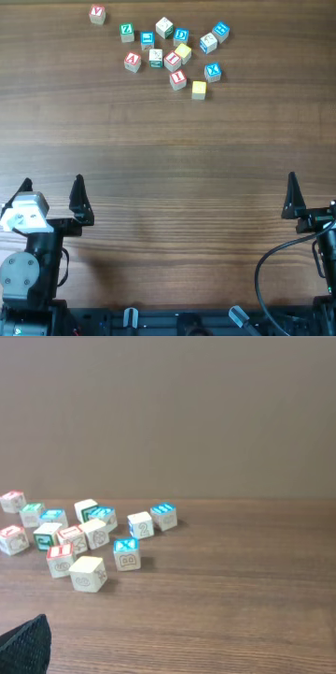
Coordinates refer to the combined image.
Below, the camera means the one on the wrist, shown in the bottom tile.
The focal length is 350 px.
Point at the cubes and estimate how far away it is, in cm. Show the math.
Position in the image: (88, 572)
Edges: (87, 556), (87, 592)
Apparent size = 592 − 556 = 36 px
Real size ≈ 4.1 cm
Depth = focal length × real size / apparent size = 350 × 4.1 / 36 = 39.9 cm
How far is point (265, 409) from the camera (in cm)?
55.7
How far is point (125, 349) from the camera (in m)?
0.542
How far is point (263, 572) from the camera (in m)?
0.422
